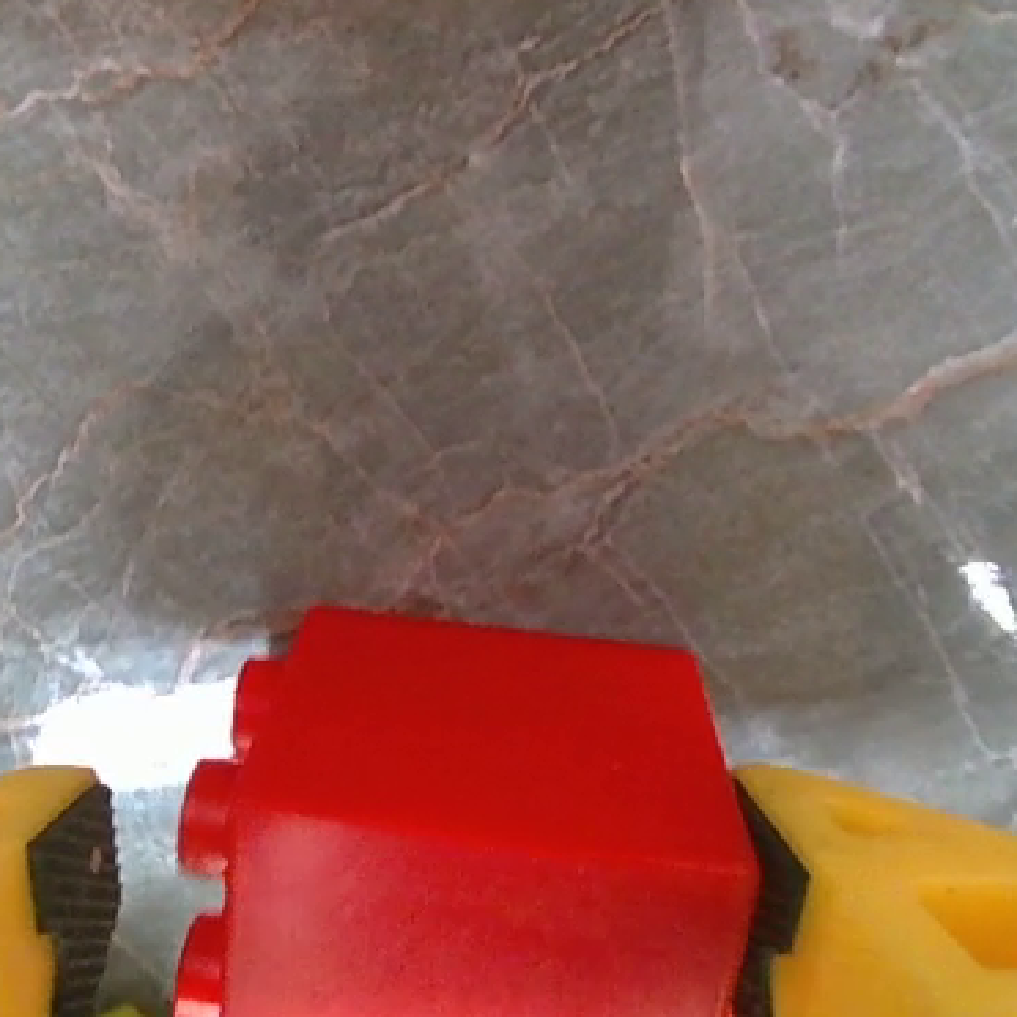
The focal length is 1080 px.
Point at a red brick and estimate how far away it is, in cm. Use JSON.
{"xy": [467, 818], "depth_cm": 7.7}
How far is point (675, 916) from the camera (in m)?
0.075
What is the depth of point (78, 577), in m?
0.109
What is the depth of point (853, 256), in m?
0.092
